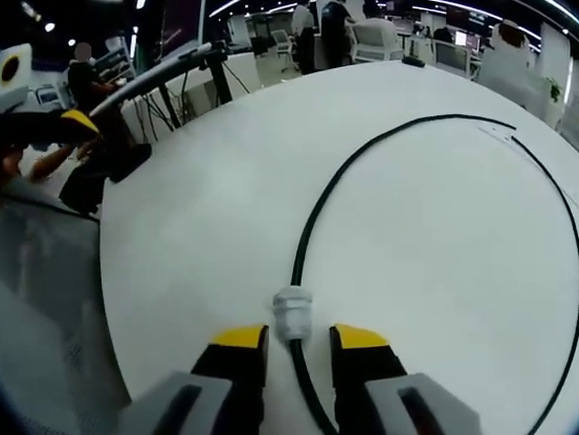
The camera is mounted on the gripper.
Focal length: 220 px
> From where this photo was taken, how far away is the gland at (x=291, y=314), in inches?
around 4.6 in
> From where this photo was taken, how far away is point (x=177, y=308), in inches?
around 5.7 in
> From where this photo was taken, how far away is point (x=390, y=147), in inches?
around 9.3 in
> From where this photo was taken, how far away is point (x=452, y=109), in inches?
around 12.4 in
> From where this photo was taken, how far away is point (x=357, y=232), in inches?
around 6.5 in
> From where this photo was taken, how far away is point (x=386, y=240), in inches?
around 6.1 in
